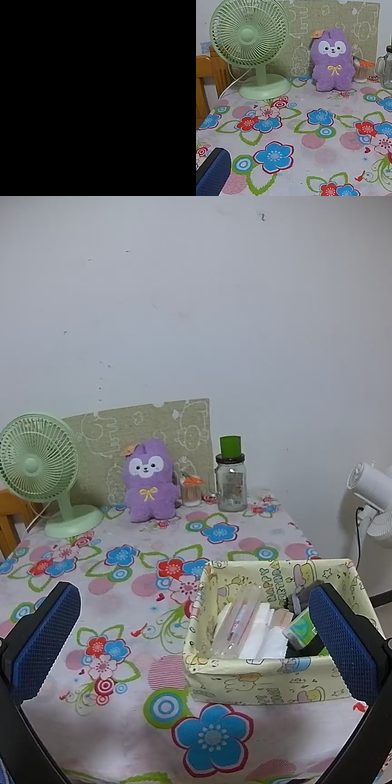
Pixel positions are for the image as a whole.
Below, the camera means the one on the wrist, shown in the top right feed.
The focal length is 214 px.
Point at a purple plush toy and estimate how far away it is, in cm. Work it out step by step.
Location: (331, 62)
Edges: (312, 61), (352, 58)
Span in the image = sqrt((352 - 312)^2 + (61 - 58)^2) = 40 px
Real span ≈ 13.4 cm
Depth = focal length * real span / span in the image = 214 * 13.4 / 40 = 71.7 cm
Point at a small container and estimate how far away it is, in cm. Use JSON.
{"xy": [361, 70], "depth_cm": 73.9}
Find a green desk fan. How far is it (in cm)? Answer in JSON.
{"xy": [251, 46], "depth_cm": 53.5}
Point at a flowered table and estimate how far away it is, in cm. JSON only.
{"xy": [302, 179], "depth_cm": 36.5}
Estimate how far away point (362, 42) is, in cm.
78.5
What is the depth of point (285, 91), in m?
0.69
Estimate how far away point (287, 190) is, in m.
0.34
